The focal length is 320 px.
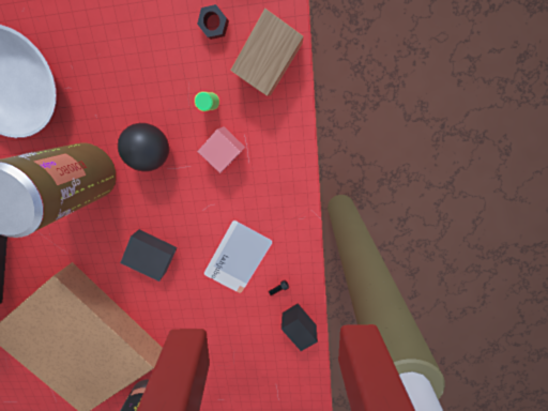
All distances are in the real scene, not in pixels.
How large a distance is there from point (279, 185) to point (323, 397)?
0.320 metres

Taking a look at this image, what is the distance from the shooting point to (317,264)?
395 millimetres

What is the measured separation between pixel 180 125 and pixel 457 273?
116.5cm

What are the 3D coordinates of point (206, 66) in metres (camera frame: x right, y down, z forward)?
(-0.070, -0.143, 0.333)

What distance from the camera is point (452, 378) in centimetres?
131.2

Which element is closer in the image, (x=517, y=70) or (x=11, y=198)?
(x=11, y=198)

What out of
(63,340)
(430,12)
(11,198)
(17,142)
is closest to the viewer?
(11,198)

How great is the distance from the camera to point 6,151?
1.243 ft

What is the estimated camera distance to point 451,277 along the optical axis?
3.843 feet

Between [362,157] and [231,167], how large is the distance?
2.562 ft

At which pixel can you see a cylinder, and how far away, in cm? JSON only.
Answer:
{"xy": [207, 101], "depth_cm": 31.4}

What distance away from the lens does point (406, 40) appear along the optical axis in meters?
0.942

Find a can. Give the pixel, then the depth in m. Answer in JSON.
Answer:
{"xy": [51, 185], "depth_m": 0.277}

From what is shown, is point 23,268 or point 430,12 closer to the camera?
point 23,268

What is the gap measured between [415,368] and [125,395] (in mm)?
422

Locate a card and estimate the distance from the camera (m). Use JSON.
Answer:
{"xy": [238, 256], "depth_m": 0.399}

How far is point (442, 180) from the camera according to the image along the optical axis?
106.3 centimetres

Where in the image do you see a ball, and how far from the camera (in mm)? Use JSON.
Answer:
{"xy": [142, 147], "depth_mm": 315}

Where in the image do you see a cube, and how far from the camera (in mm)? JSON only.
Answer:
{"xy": [221, 149], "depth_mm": 327}

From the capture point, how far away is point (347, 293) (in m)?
1.224

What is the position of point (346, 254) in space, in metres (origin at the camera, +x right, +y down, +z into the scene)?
(0.164, 0.110, 0.729)

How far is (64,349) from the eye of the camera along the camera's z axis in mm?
423

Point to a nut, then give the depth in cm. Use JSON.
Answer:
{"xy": [204, 17], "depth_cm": 31.0}
